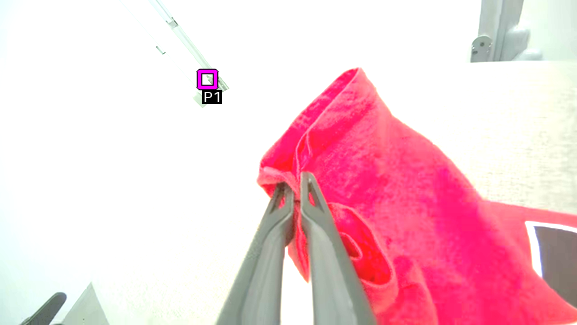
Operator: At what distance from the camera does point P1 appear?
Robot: Depth: 1.086 meters.
